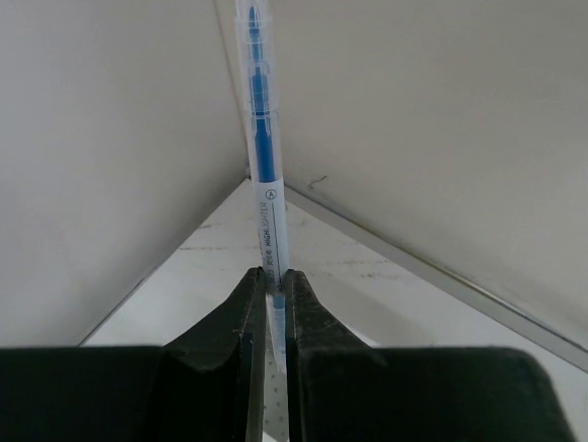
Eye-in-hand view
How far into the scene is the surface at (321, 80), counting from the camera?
378 mm

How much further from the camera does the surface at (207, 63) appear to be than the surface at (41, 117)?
119 mm

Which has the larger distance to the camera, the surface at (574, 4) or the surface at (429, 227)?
The surface at (429, 227)

